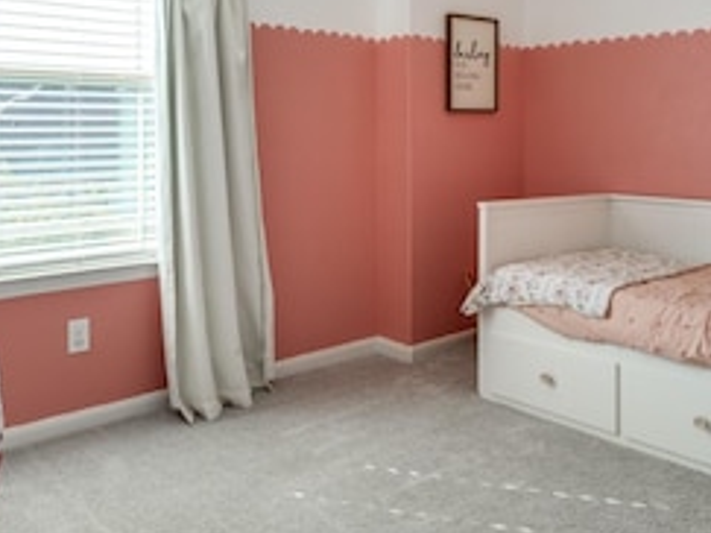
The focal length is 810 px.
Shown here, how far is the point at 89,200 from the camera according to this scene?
2.98m

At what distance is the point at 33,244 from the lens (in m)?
2.84

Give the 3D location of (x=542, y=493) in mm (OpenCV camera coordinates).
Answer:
(562, 659, 2591)

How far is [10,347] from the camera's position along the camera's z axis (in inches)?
112

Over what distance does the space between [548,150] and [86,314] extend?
246 centimetres

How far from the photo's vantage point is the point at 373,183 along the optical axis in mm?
3903

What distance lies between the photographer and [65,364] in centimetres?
298

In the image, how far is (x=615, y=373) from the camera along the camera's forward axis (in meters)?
2.93

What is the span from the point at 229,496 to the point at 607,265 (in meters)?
1.74

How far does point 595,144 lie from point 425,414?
168 cm

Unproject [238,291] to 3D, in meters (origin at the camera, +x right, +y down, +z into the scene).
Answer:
(-0.48, 0.08, 3.33)

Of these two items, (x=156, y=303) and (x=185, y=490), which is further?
(x=156, y=303)

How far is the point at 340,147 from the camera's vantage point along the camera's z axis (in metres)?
3.73

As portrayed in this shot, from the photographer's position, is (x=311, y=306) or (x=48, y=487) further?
(x=311, y=306)

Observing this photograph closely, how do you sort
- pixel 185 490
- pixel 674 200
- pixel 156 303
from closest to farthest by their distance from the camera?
pixel 185 490
pixel 156 303
pixel 674 200

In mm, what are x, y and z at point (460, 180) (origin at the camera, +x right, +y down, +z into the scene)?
(516, -443, 3972)

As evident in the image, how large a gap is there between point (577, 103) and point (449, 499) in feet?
7.50

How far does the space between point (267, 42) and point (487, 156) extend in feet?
4.47

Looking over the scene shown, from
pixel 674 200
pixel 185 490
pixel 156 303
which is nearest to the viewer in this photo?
pixel 185 490

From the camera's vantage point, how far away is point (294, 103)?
3.49 m

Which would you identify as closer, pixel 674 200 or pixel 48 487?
pixel 48 487

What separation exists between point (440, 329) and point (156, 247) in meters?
1.50

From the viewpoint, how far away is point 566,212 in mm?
3700
